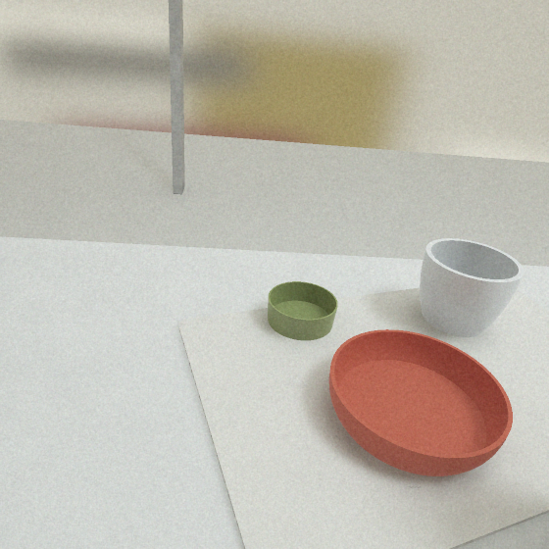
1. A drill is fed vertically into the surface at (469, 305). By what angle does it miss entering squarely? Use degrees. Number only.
82
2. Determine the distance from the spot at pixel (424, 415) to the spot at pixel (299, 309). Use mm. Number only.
137
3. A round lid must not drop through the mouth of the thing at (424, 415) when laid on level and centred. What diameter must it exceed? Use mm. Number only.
108
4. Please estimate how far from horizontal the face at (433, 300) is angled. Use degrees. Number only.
78
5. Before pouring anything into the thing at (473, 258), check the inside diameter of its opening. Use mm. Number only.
69
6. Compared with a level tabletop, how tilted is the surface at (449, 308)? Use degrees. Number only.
79
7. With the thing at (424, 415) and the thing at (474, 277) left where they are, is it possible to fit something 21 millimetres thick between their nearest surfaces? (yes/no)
yes
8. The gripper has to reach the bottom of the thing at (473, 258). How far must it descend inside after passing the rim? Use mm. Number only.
58
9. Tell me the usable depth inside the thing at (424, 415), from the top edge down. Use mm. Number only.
22
